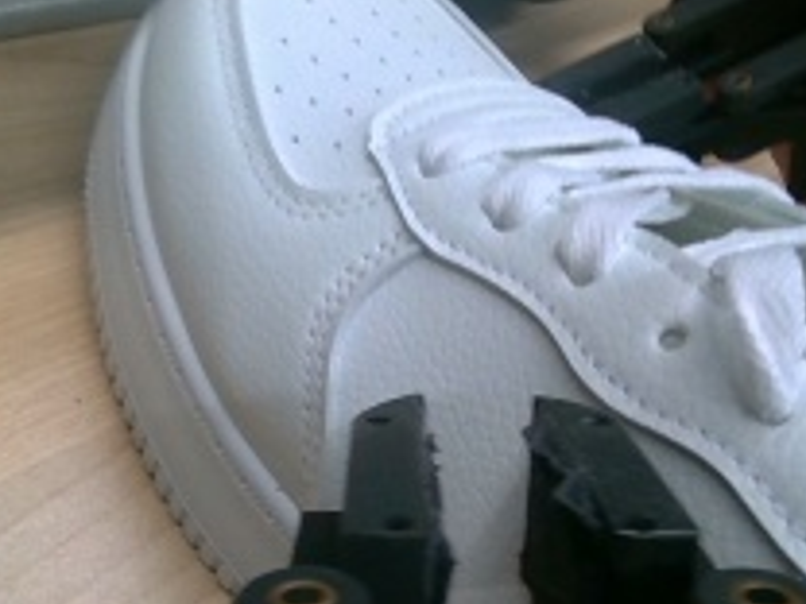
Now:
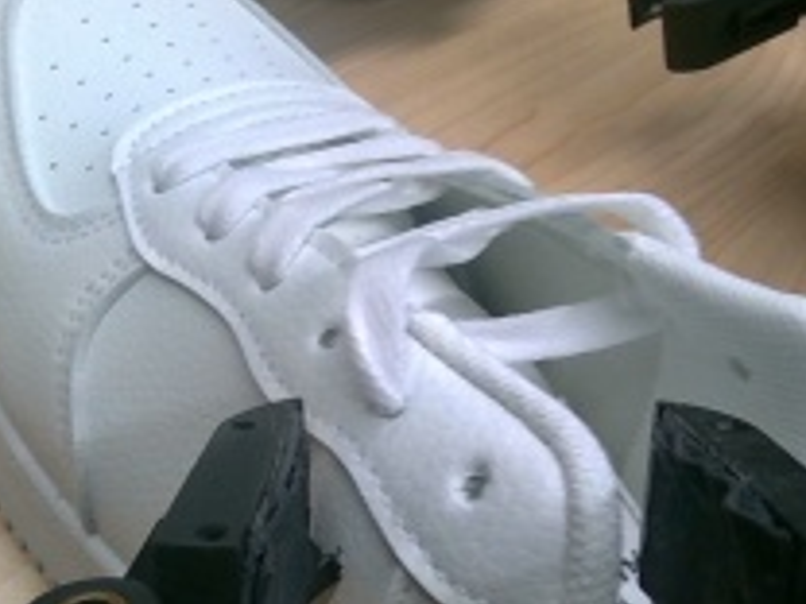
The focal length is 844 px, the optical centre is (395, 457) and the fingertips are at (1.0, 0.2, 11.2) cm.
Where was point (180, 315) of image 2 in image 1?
[464, 304]
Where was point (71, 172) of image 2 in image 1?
[318, 147]
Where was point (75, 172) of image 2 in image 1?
[322, 148]
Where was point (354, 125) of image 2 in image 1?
[607, 133]
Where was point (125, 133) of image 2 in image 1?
[378, 114]
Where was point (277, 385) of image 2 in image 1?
[607, 383]
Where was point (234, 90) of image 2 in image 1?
[472, 85]
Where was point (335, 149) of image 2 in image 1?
[592, 153]
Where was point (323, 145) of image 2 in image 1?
[580, 148]
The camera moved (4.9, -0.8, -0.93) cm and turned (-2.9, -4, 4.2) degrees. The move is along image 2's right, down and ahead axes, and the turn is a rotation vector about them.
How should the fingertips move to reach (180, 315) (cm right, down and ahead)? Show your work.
Match in image 1: (464, 304)
Lens distortion: small
With the camera's turn undone = (464, 304) rotated by (2.9, 4, -4.2) degrees = (512, 251)
Shift in x = 512 - 180 = 332 px
Pixels from centre = 512 - 395 = 117 px
Depth = (focal length * move right - pixels from centre * move ahead) / shift = (844 * 4.9 - 117 * (-0.93)) / 332 = (4135.6 - (-108.81)) / 332 = 4244.41 / 332 = 12.8 cm
Right of the camera = (x - centre x) * depth / focal length = (180 - 395) * 12.8 / 844 = -3.3 cm
Down from the camera = (y - centre y) * depth / focal length = (315 - 457) * 12.8 / 844 = -2.2 cm
From the fingertips = (right, down, depth) - fingertips = (-3.3, -2.2, 12.8) - (1.0, 0.2, 11.2) = (-4.3, -2.4, 1.6) cm
Would the fingertips close on that exact spot? no
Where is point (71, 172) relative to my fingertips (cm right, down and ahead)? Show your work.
Match in image 1: (318, 147)
Lens distortion: small
With the camera's turn undone = (318, 147) rotated by (2.9, 4, -4.2) degrees = (352, 104)
Shift in x = 352 - 71 = 281 px
Pixels from centre = 352 - 395 = -43 px
Depth = (focal length * move right - pixels from centre * move ahead) / shift = (844 * 4.9 - (-43) * (-0.93)) / 281 = (4135.6 - 39.99) / 281 = 4095.61 / 281 = 14.6 cm
Right of the camera = (x - centre x) * depth / focal length = (71 - 395) * 14.6 / 844 = -5.6 cm
Down from the camera = (y - centre y) * depth / focal length = (172 - 457) * 14.6 / 844 = -4.9 cm
From the fingertips = (right, down, depth) - fingertips = (-5.6, -4.9, 14.6) - (1.0, 0.2, 11.2) = (-6.6, -5.1, 3.4) cm
Would the fingertips close on that exact spot? no
